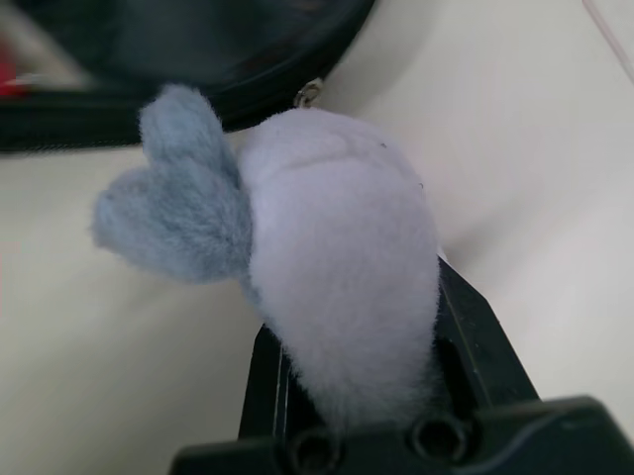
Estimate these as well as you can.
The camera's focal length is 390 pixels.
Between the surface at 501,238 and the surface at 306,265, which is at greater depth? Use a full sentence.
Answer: Of the surface at 501,238 and the surface at 306,265, the one sitting further away is the surface at 501,238.
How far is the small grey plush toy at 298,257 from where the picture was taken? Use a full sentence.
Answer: The picture puts the small grey plush toy at 298,257 at a depth of 59 millimeters.
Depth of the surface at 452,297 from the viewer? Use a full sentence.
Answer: Relative to the camera, the surface at 452,297 sits at a depth of 70 millimeters.
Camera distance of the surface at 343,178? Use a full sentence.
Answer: From the lens, the surface at 343,178 is about 63 millimeters away.
